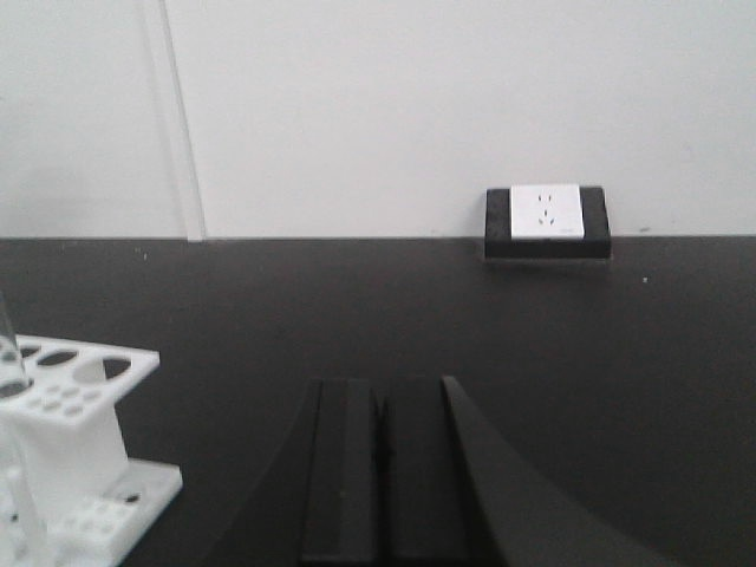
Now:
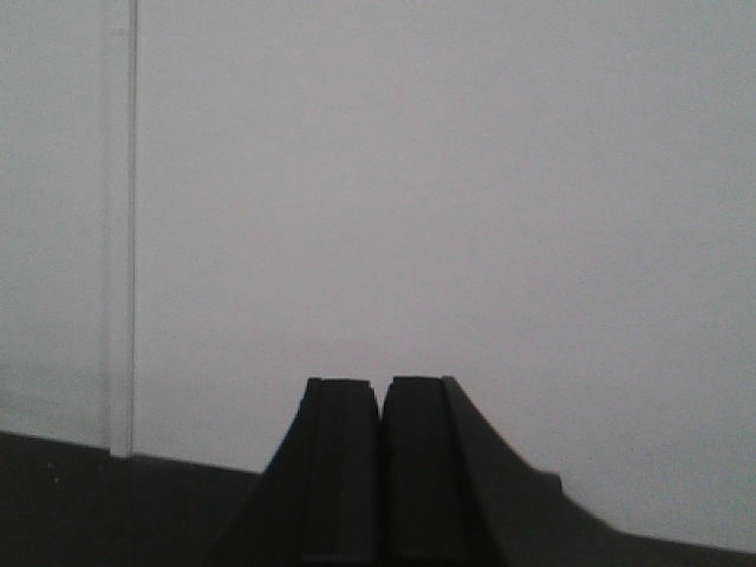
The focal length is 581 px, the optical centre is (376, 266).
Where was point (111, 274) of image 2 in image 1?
[153, 65]
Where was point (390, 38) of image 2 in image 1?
out of view
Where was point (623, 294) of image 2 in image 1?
out of view
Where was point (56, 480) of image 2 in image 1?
[144, 259]
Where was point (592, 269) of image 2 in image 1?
out of view
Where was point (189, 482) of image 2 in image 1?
[261, 248]
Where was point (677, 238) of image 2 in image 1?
out of view
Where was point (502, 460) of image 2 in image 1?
on the gripper
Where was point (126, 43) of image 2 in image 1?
out of view
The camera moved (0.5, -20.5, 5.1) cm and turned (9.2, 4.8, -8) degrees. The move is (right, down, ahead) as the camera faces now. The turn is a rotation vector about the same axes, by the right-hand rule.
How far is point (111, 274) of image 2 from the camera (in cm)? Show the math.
Same point in image 1: (153, 65)
Lens distortion: small
With the camera's turn undone = (153, 65) rotated by (-9.2, -4.8, 8) degrees = (131, 128)
Shift in y = 128 − 274 = -146 px
Pixels from centre = 128 − 266 = -138 px
Depth = (focal length × move down − pixels from centre × move ahead) / shift = (581 × (-20.5) − (-138) × 5.1) / (-146) = (-11910.5 − (-703.8)) / (-146) = -11206.7 / (-146) = 76.8 cm
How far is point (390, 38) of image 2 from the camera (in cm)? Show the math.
Same point in image 1: out of view, so can't triangulate
Depth by eye ≈ 68.4 cm
